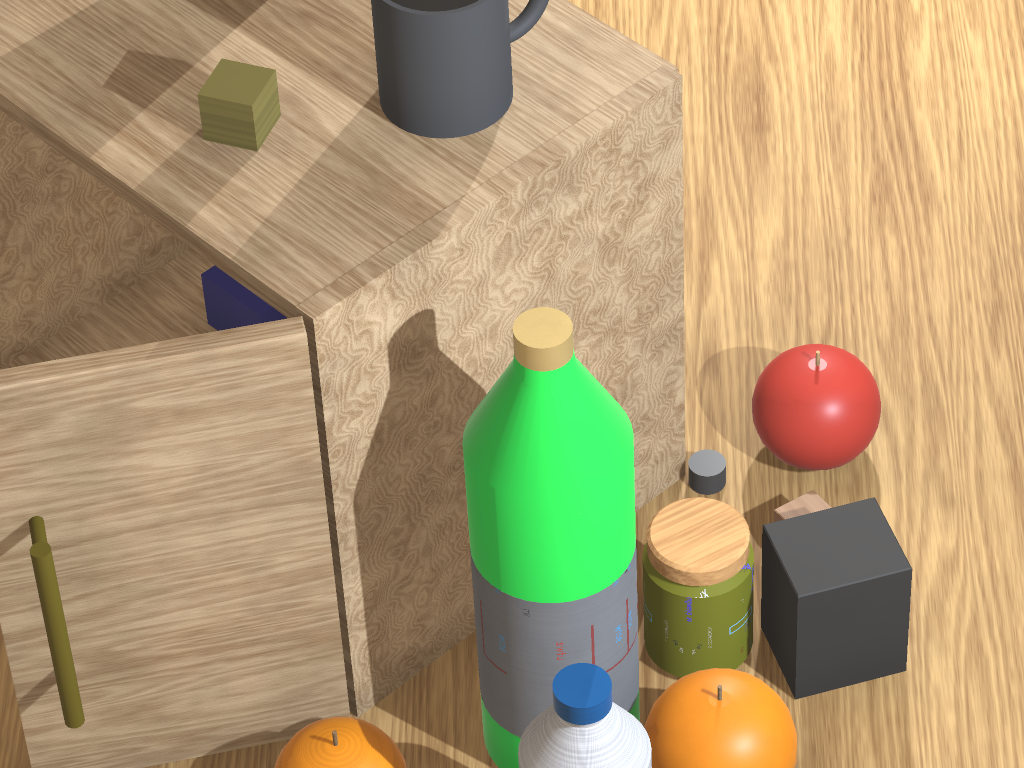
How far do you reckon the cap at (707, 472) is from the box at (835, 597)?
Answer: 0.18 m
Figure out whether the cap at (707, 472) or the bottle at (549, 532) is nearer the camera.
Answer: the bottle
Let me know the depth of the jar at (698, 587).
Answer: 1.89 m
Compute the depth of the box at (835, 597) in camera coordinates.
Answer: 1.88 m
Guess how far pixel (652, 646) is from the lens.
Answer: 1.94 m
